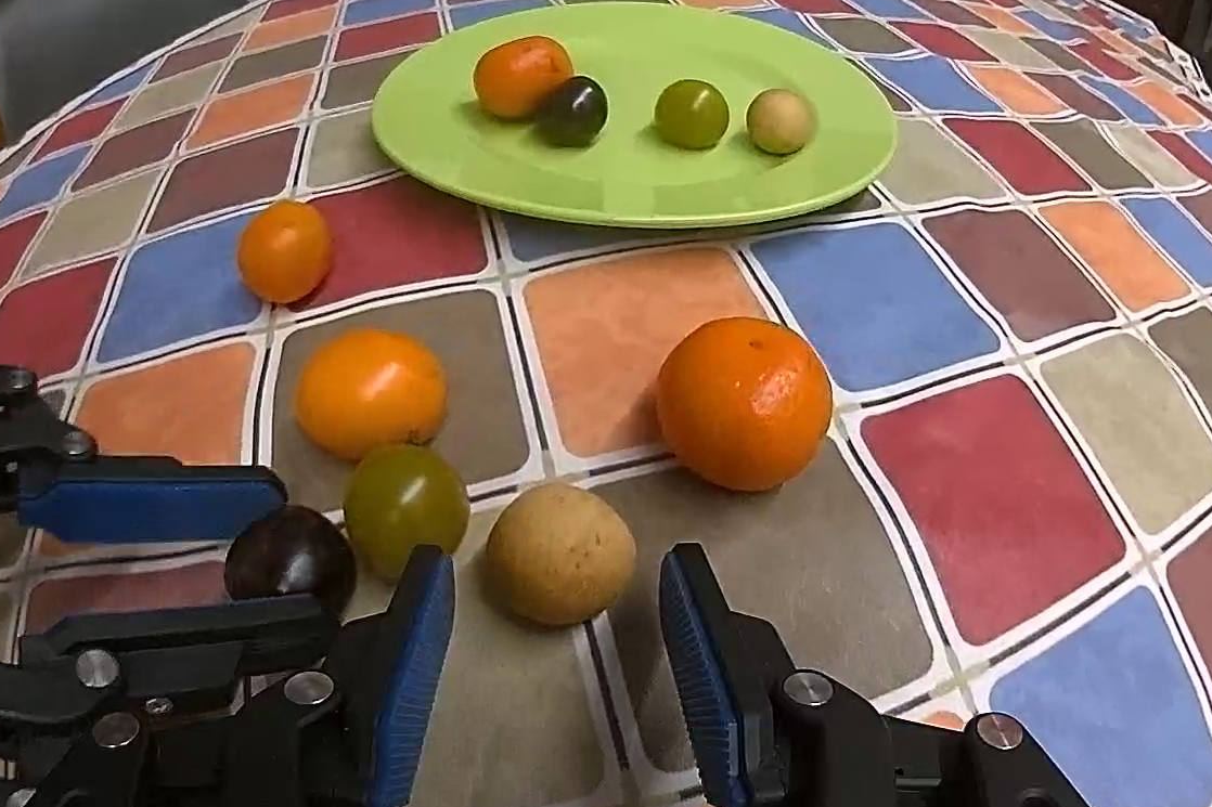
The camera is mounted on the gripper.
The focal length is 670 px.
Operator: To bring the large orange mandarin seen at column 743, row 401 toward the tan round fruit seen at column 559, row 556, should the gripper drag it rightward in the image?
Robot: no
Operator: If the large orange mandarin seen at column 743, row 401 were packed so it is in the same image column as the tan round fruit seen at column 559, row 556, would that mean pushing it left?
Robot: yes
